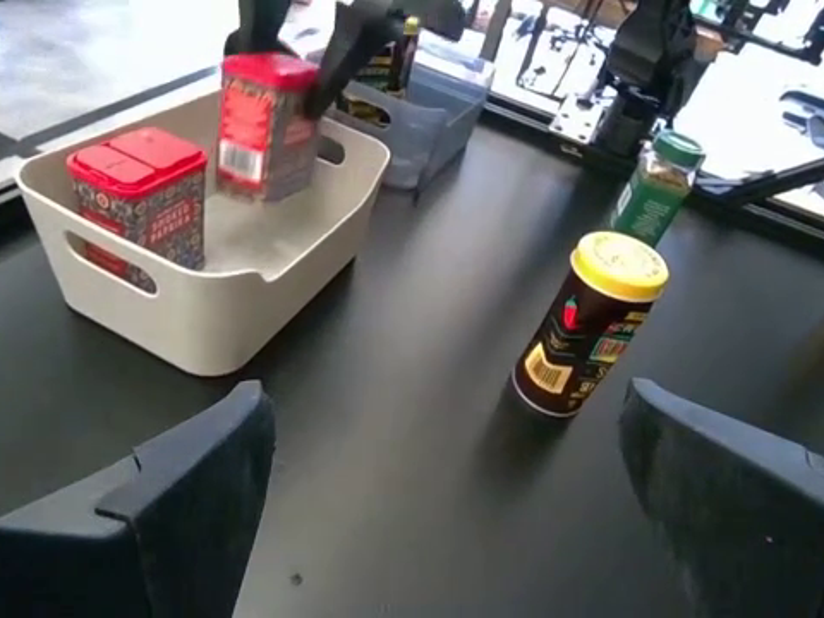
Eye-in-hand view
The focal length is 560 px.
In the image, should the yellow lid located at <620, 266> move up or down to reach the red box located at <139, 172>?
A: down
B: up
B
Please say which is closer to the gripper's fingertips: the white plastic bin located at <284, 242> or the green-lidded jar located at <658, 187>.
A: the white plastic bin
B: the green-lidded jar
A
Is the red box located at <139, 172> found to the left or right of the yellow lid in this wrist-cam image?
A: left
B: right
A
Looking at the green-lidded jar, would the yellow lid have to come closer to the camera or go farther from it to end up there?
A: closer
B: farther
B
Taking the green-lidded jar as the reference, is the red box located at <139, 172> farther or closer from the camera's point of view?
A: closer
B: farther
A
